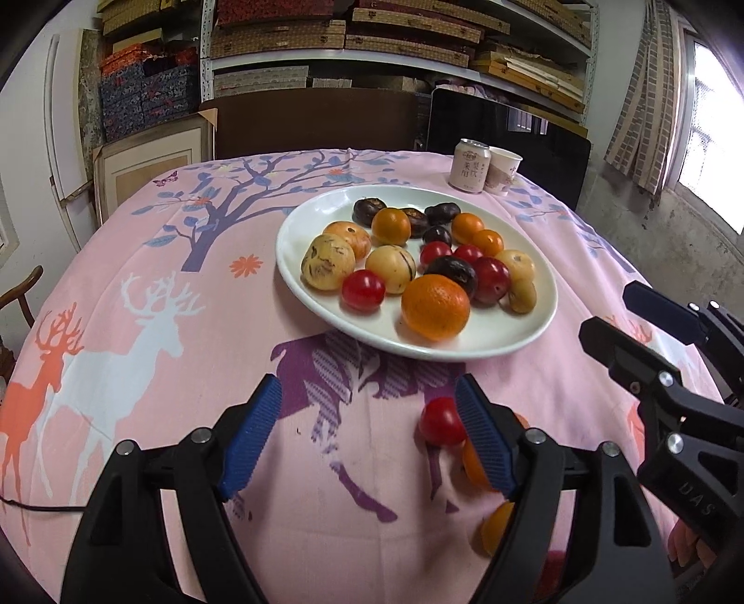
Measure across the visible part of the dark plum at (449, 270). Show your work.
True span: about 3.7 cm
Edge pixels: (433, 261), (477, 285)
Span in the image = sqrt((477 - 433)^2 + (285 - 261)^2) = 50 px
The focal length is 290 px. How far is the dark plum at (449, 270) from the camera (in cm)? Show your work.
Distance = focal length * true span / span in the image = 290 * 3.7 / 50 = 21.5 cm
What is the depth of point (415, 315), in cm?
17.7
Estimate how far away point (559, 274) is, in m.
0.30
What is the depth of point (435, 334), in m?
0.18
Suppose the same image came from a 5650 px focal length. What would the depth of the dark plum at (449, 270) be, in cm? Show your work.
Distance = focal length * true span / span in the image = 5650 * 3.7 / 50 = 418.1 cm
